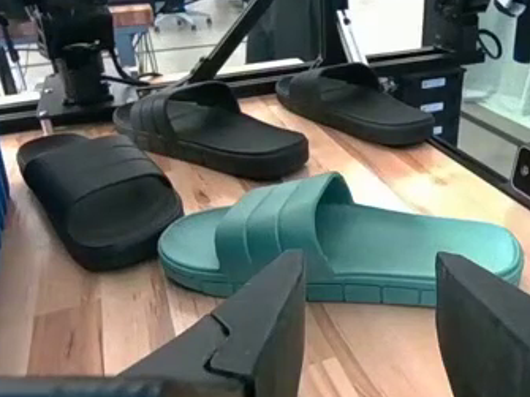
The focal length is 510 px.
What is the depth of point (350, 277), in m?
0.349
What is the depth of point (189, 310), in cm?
35.2
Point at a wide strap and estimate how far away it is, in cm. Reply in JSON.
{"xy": [269, 223], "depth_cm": 34.5}
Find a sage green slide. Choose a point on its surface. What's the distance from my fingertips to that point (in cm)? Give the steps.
Where the fingertips would meet: pixel (378, 277), depth ≈ 11.0 cm
Sage green slide: pixel (371, 247), depth ≈ 37.3 cm
Forward = object depth − fingertip depth = 37.3 − 11.0 = 26.3 cm
Right of the fingertips ≈ 1.9 cm
Down from the fingertips ≈ 2.4 cm
Straight-line distance = √(forward² + right² + down²) = √(26.3² + 1.9² + 2.4²) = 26.5 cm
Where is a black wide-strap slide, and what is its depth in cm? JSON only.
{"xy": [336, 95], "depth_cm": 64.8}
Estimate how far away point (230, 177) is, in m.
0.525
